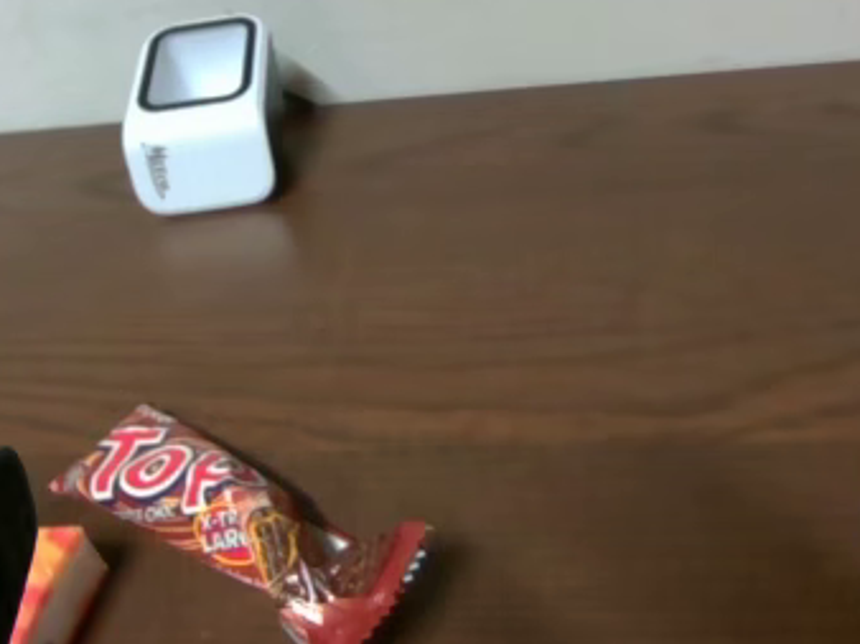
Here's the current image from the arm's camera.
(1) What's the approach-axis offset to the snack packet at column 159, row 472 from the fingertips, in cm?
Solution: Approx. 15.2 centimetres.
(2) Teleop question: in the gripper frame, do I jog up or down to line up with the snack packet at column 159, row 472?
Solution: Down.
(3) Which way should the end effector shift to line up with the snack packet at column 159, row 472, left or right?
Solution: Left.
